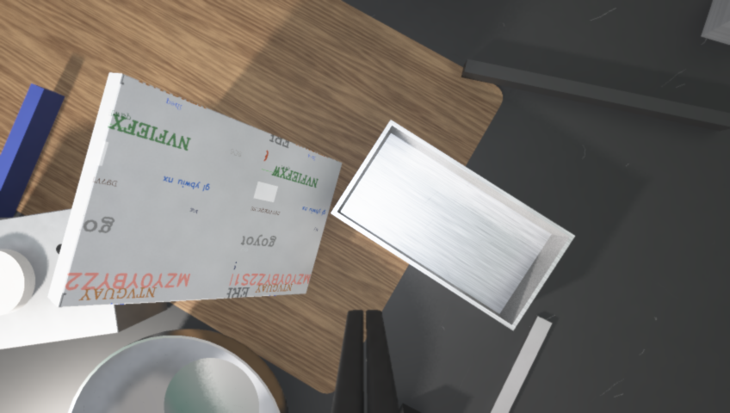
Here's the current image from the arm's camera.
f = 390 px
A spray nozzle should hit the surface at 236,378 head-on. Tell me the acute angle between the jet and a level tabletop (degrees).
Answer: 90 degrees.
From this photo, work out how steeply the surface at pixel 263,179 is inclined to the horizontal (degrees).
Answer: 58 degrees.
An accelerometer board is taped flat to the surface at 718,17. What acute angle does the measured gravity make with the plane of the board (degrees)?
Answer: 0 degrees.
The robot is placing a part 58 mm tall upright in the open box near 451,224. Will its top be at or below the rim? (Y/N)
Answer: N.
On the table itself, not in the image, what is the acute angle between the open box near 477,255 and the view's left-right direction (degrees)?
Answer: 33 degrees.
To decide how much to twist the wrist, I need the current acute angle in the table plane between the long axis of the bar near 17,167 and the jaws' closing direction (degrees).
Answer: 66 degrees.
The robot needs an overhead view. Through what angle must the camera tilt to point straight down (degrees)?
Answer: 2 degrees.
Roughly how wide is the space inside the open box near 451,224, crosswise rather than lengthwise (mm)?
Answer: 83 mm.
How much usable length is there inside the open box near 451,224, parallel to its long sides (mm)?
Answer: 165 mm.
